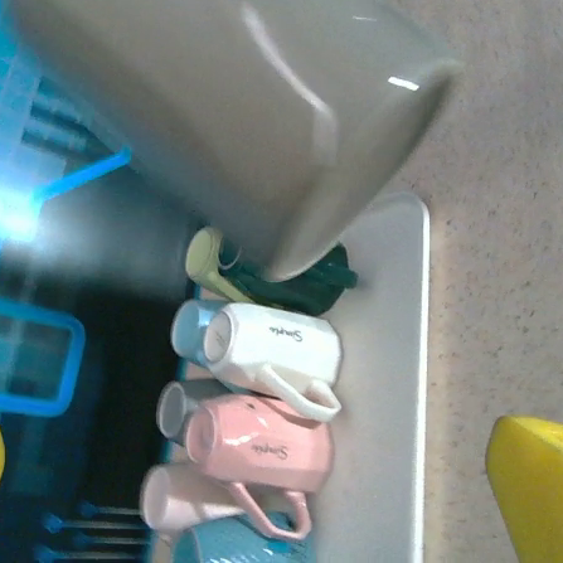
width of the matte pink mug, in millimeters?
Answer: 89 mm
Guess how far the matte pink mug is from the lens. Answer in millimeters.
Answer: 391 mm
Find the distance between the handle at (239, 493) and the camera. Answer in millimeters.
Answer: 393 mm
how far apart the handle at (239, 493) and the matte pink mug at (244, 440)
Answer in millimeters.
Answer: 44 mm
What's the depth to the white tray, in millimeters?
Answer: 382 mm
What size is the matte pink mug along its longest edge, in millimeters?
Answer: 125 mm
